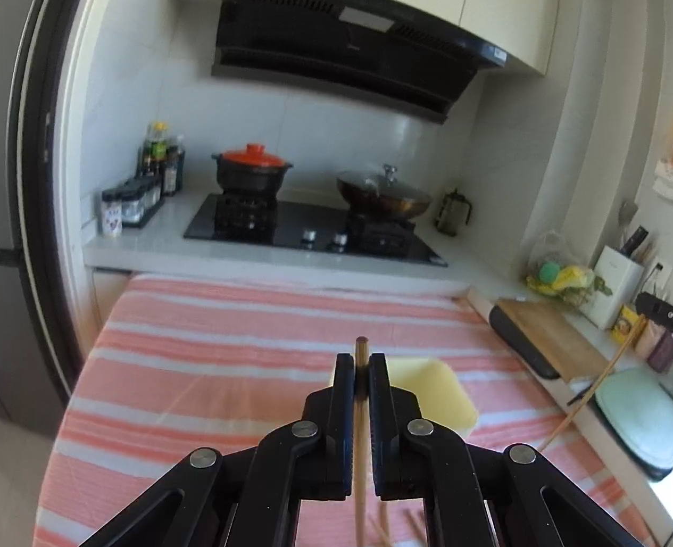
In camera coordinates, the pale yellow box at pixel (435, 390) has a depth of 15.9 inches.
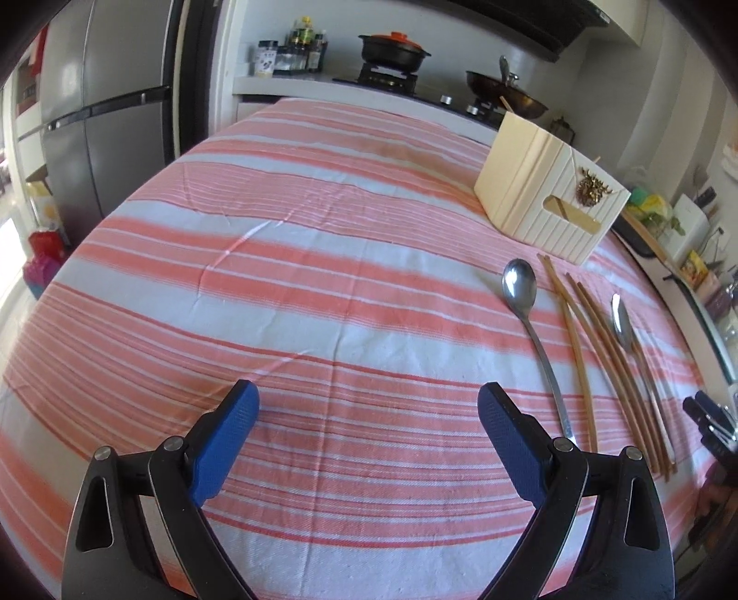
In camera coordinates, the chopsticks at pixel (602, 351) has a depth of 7.1 inches.
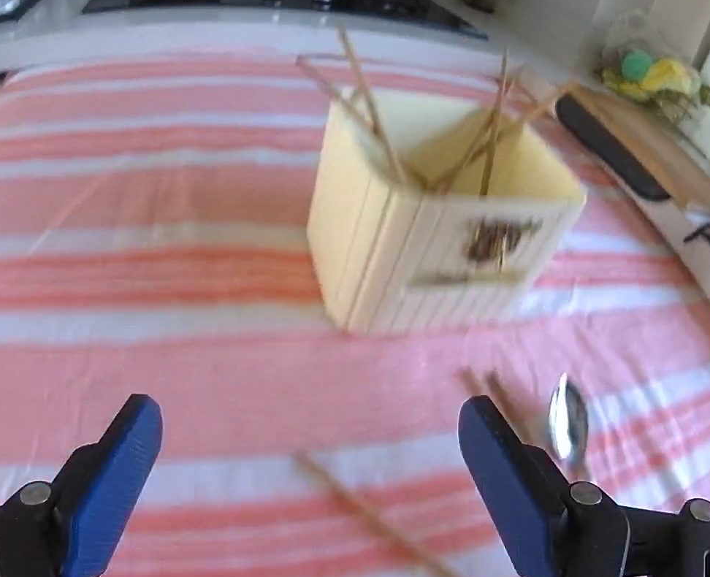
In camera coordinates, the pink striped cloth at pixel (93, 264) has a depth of 11.6 inches.
